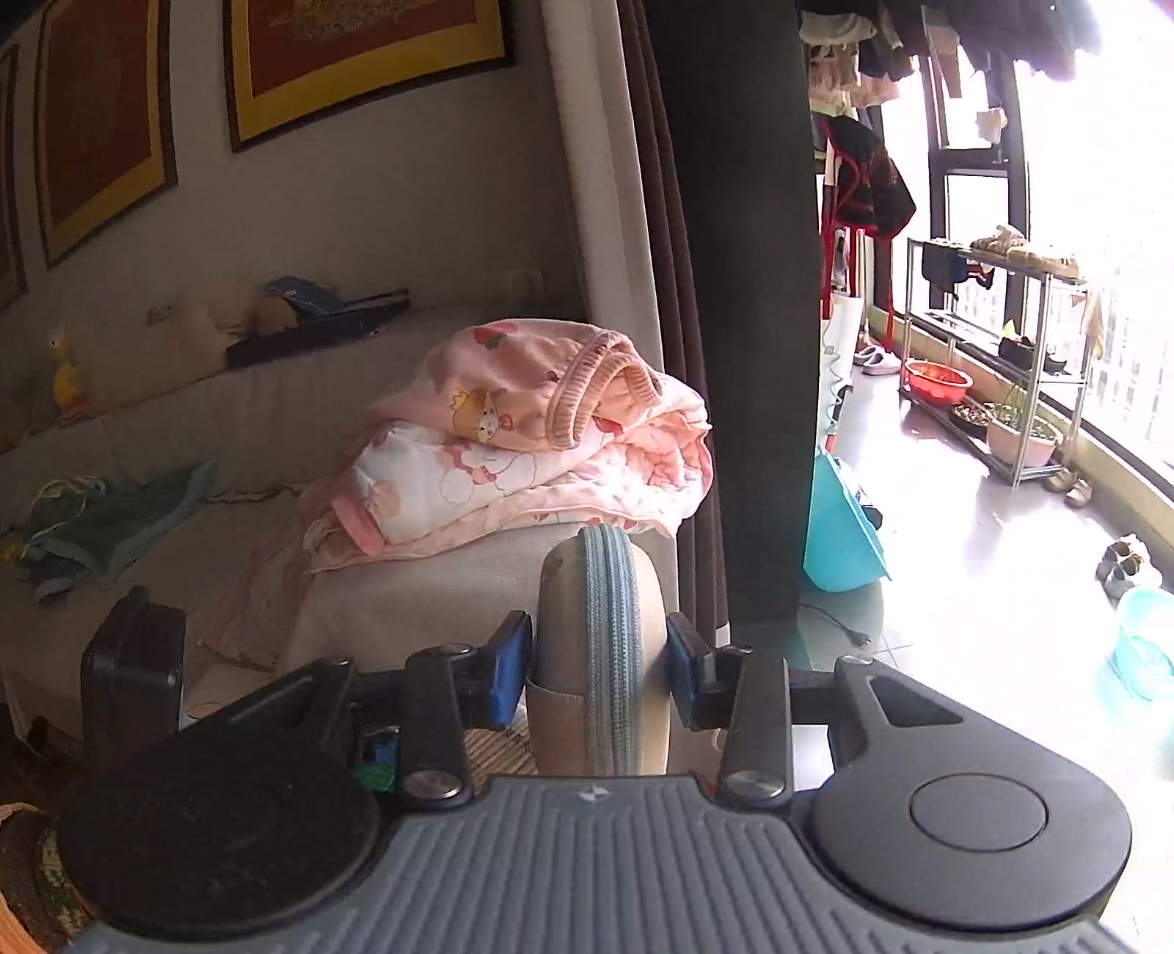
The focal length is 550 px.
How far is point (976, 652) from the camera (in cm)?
97.5
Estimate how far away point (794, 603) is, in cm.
110.8
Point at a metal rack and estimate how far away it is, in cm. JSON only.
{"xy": [1038, 355], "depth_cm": 125.7}
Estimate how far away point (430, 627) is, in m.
0.40
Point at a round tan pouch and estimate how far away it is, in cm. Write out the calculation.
Location: (599, 638)
Edge pixels: (534, 652), (664, 648)
Size in pixels = sqrt((664 - 534)^2 + (652 - 648)^2) = 130 px
Actual size ≈ 2.8 cm
Depth = focal length * actual size / size in pixels = 550 * 2.8 / 130 = 11.8 cm
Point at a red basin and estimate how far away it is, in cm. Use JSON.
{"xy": [936, 382], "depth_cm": 193.4}
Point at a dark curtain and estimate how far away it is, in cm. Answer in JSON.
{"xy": [684, 293], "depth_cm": 67.5}
